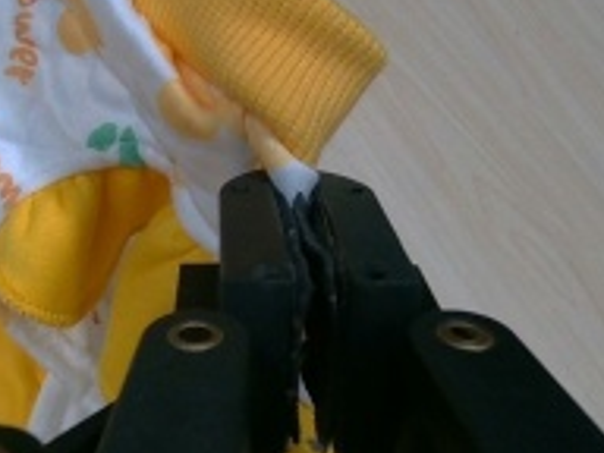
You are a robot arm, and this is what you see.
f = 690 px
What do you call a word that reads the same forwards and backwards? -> A palindrome
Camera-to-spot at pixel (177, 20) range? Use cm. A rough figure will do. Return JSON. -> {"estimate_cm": 11}
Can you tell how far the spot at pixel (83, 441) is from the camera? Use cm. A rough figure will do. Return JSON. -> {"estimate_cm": 7}
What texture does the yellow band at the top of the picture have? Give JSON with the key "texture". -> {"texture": "ribbed"}
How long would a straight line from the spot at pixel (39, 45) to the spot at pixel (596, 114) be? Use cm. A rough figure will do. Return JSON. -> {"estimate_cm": 27}
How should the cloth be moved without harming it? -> Keep a firm grip on the fabric and lift it slowly so it doesn't stretch or snag.
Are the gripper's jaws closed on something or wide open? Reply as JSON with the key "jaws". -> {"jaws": "closed on something"}
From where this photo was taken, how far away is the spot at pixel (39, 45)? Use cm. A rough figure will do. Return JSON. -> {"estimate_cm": 13}
